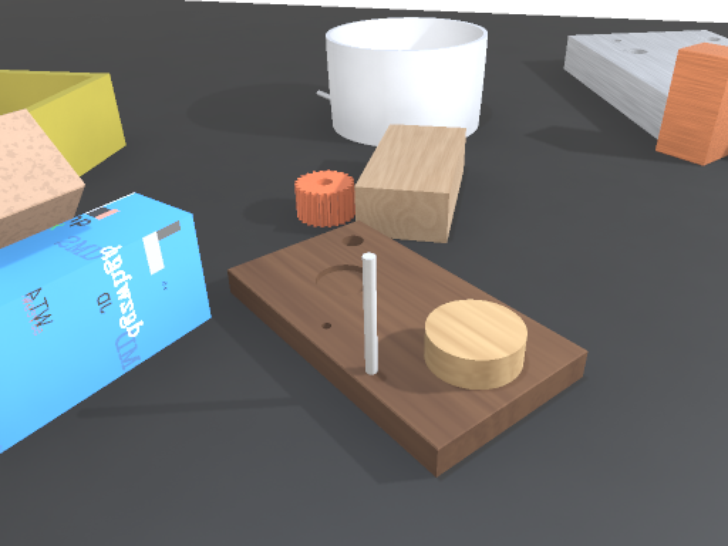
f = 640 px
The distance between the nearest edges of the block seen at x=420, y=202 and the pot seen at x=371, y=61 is 3.3 cm.
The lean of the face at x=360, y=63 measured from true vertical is 1°.
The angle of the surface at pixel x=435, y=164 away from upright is 90°.
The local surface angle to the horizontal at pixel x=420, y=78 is 89°.
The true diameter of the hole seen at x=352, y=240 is 1.1 cm.
